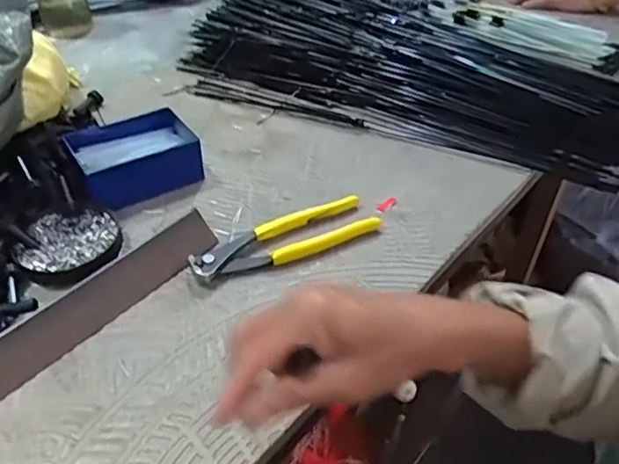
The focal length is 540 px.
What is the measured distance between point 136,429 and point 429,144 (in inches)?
16.40

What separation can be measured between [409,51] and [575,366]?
510 millimetres

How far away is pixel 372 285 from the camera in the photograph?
441mm

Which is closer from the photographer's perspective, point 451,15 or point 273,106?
point 273,106

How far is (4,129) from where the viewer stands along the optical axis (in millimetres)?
457

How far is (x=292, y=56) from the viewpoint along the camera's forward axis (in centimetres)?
71.9

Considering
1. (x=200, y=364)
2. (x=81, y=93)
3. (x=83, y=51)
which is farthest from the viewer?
(x=83, y=51)

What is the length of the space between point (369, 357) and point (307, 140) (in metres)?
0.392

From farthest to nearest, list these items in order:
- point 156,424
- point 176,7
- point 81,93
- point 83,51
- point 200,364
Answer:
1. point 176,7
2. point 83,51
3. point 81,93
4. point 200,364
5. point 156,424

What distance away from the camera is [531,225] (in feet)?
4.028

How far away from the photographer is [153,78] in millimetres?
724

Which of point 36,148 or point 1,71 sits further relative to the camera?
point 36,148

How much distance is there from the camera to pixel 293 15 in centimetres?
76.5

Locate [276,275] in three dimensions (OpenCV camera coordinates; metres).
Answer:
(-0.027, 0.035, 0.443)

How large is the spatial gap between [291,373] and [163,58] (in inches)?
25.88

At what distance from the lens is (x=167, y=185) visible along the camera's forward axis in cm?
54.0

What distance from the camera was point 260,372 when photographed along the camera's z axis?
27.1cm

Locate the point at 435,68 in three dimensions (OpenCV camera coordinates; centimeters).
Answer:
(15.4, -19.9, 66.3)

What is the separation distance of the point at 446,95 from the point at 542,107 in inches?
4.25

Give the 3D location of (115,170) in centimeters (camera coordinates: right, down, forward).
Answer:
(-18.8, -5.9, 52.8)

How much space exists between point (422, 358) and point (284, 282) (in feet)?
0.598

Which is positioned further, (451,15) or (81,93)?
(451,15)

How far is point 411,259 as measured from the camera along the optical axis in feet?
1.504
